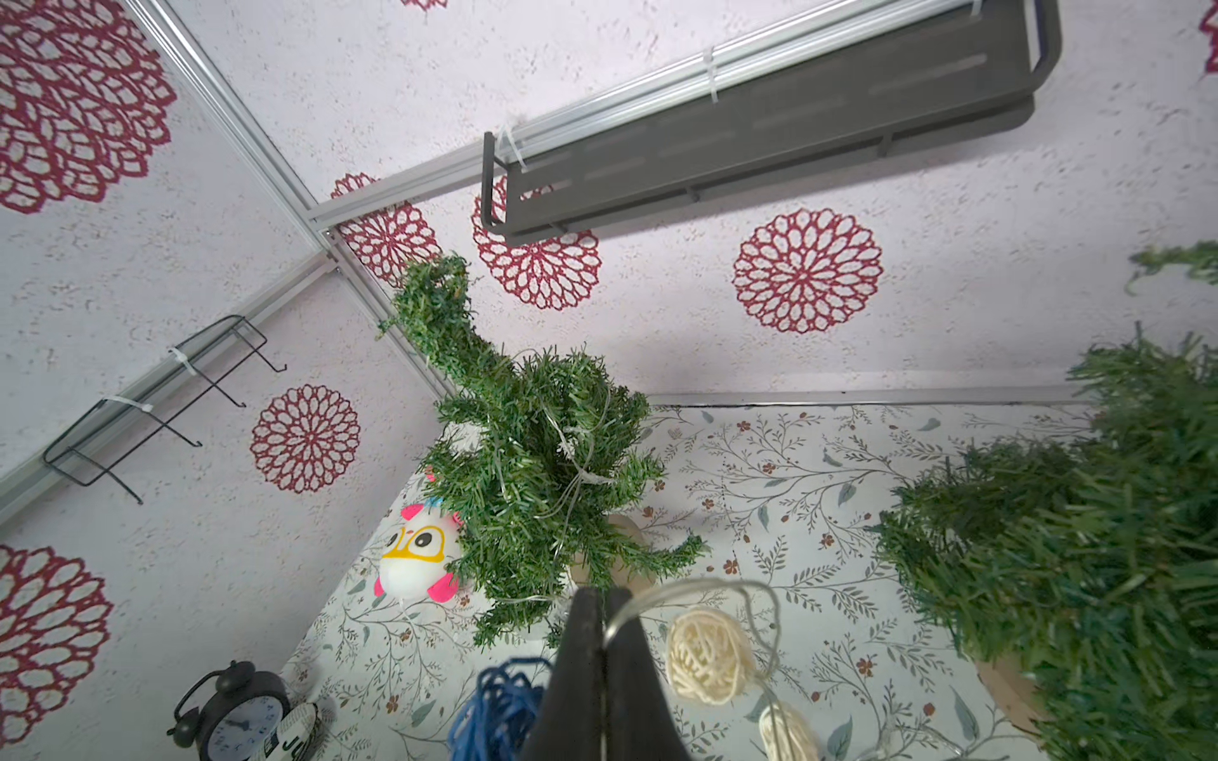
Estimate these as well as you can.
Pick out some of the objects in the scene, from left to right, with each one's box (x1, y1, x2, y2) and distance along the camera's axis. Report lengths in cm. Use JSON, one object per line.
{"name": "black alarm clock", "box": [166, 661, 291, 761], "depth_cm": 52.1}
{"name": "white owl toy", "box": [374, 500, 462, 604], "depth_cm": 56.7}
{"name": "green artificial pine tree", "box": [382, 256, 704, 646], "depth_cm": 38.1}
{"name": "black metal shelf", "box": [481, 0, 1062, 245], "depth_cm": 31.5}

